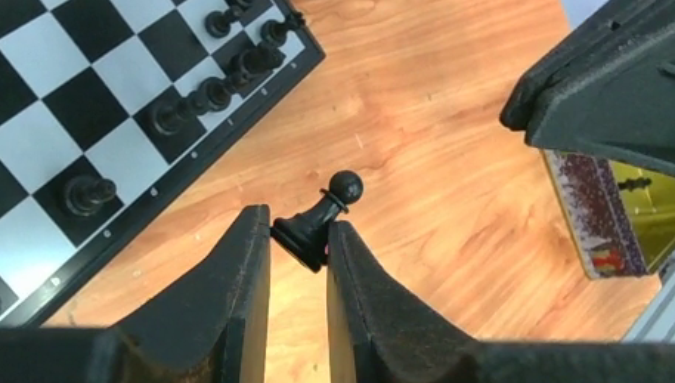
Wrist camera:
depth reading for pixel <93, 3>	30.8 centimetres
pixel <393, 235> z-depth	45.0 centimetres
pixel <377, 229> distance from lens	44.0 centimetres
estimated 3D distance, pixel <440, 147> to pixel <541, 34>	22.1 centimetres
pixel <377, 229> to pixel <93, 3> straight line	23.3 centimetres
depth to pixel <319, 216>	15.1 centimetres
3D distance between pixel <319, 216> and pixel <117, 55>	20.8 centimetres
